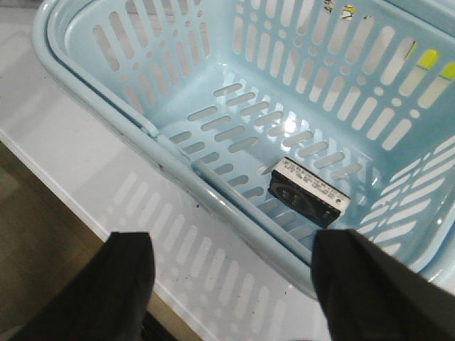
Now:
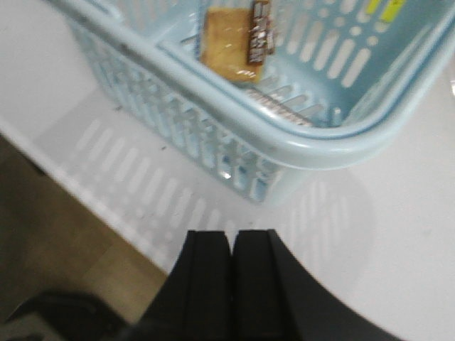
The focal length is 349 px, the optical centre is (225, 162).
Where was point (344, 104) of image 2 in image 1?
[384, 164]
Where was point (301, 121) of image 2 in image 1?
[337, 197]
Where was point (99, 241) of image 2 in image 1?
hidden
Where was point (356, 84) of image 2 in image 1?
[397, 149]
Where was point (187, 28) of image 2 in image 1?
[220, 79]
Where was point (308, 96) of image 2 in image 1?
[345, 154]
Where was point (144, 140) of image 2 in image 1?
[179, 197]
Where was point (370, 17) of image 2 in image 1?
[412, 92]
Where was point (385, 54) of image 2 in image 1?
[428, 129]
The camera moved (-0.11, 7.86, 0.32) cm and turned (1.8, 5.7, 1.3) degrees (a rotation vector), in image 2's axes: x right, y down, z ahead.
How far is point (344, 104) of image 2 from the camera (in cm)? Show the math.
Same point in image 1: (384, 164)
Lens distortion: small
Without the rotation = (384, 164) rotated by (-1.8, -5.7, -1.3) degrees = (344, 172)
Shift in y = 172 - 104 = 68 px
Pixels from centre = 172 - 162 = 10 px
Depth = (focal length * move down - pixels from centre * move ahead) / shift = (349 * 7.86 - 10 * 0.32) / 68 = (2743.14 - 3.2) / 68 = 2739.94 / 68 = 40.3 cm
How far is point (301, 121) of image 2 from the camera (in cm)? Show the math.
Same point in image 1: (337, 197)
Lens distortion: small
Without the rotation = (337, 197) rotated by (-1.8, -5.7, -1.3) degrees = (301, 205)
Shift in y = 205 - 121 = 84 px
Pixels from centre = 205 - 162 = 43 px
Depth = (focal length * move down - pixels from centre * move ahead) / shift = (349 * 7.86 - 43 * 0.32) / 84 = (2743.14 - 13.76) / 84 = 2729.38 / 84 = 32.5 cm
